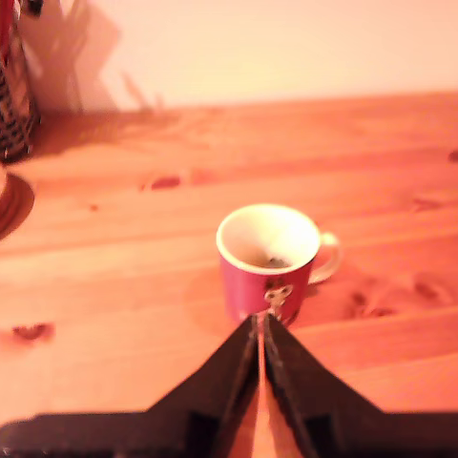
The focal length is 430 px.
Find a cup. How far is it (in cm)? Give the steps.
Position in the image: (268, 242)
Endpoints: (271, 204), (290, 319)
Size in the image = sqrt((290 - 271)**2 + (319 - 204)**2) = 117 px
Real size ~ 10.1 cm
Depth = focal length * real size / size in the image = 430 * 10.1 / 117 = 37.1 cm
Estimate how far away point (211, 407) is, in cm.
7.8
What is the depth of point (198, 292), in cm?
40.9
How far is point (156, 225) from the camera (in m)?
0.482
